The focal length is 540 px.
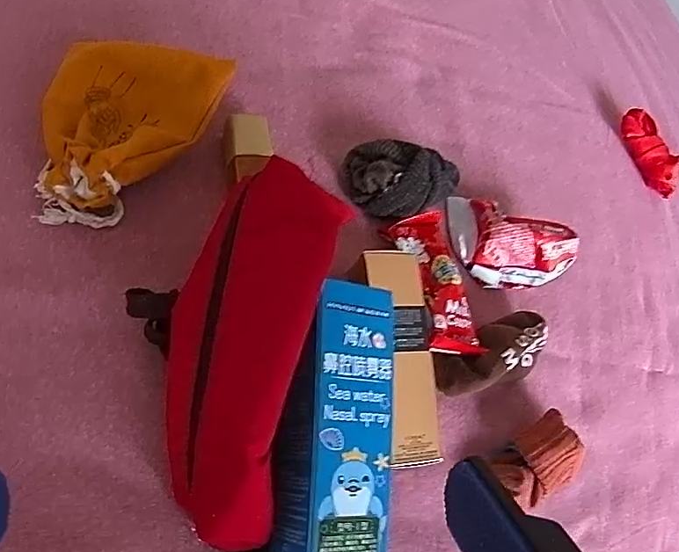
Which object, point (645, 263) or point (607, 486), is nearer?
point (607, 486)

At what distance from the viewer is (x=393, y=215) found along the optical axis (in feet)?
1.229

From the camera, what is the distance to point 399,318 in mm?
305

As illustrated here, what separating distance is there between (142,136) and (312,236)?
127 mm

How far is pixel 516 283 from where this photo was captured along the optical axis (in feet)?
1.253

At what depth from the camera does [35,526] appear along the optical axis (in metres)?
0.225

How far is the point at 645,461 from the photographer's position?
1.279 ft

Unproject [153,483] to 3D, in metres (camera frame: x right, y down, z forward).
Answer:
(-0.095, 0.110, 0.258)

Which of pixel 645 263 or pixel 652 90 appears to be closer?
pixel 645 263

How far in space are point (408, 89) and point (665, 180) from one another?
1.030 ft

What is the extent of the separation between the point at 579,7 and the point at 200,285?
0.701 metres

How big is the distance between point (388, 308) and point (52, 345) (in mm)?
184

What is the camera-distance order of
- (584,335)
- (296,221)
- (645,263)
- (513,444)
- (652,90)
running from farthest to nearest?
(652,90) → (645,263) → (584,335) → (513,444) → (296,221)

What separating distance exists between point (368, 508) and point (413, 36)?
408mm

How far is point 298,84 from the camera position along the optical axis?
1.294 feet

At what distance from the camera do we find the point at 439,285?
1.090ft

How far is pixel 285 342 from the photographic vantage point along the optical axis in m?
0.229

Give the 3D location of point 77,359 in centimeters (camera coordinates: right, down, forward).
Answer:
(-14.2, 4.5, 26.8)

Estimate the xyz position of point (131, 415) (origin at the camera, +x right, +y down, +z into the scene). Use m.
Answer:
(-0.110, 0.075, 0.268)

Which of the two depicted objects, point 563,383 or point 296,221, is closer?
point 296,221

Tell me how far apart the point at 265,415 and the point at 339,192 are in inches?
7.45

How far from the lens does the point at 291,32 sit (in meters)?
0.417

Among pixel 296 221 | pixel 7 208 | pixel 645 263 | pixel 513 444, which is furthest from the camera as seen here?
pixel 645 263
